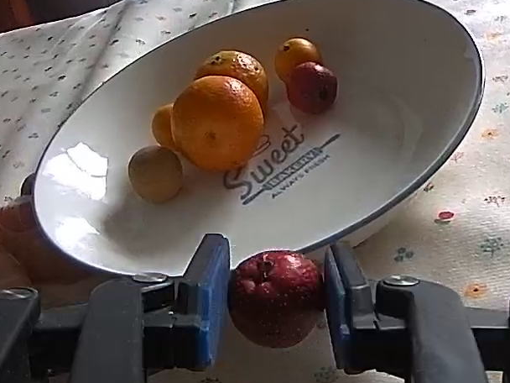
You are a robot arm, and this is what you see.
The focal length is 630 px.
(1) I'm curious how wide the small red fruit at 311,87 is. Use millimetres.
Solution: 25mm.
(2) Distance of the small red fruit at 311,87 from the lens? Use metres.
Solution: 0.299m.
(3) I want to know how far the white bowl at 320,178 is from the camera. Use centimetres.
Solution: 26.5cm.
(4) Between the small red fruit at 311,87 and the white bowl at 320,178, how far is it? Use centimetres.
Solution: 5.2cm.
